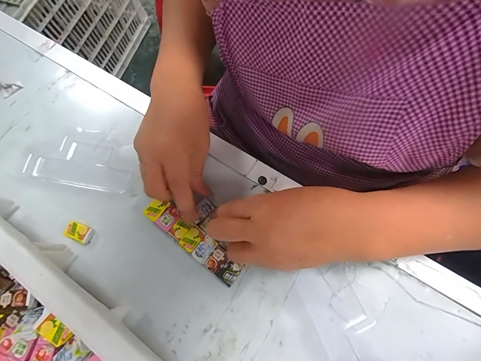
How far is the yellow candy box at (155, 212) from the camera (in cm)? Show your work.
Edge pixels: (168, 202), (151, 221)
True size ≈ 2.7 cm
Apparent size = √((168 - 151)² + (221 - 202)²) = 25 px
Focal length ≈ 240 px
Distance from the camera = focal length × true size / apparent size = 240 × 2.7 / 25 = 25.9 cm
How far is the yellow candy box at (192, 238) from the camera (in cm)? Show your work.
Edge pixels: (199, 229), (183, 249)
True size ≈ 2.6 cm
Apparent size = √((199 - 183)² + (249 - 229)²) = 26 px
Distance from the camera = focal length × true size / apparent size = 240 × 2.6 / 26 = 24.0 cm
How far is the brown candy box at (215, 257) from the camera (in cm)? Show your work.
Edge pixels: (225, 249), (208, 269)
True size ≈ 2.6 cm
Apparent size = √((225 - 208)² + (269 - 249)²) = 26 px
Distance from the camera = focal length × true size / apparent size = 240 × 2.6 / 26 = 24.0 cm
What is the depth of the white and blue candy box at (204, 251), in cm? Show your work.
Edge pixels: (212, 239), (196, 260)
True size ≈ 2.7 cm
Apparent size = √((212 - 196)² + (260 - 239)²) = 26 px
Distance from the camera = focal length × true size / apparent size = 240 × 2.7 / 26 = 24.9 cm
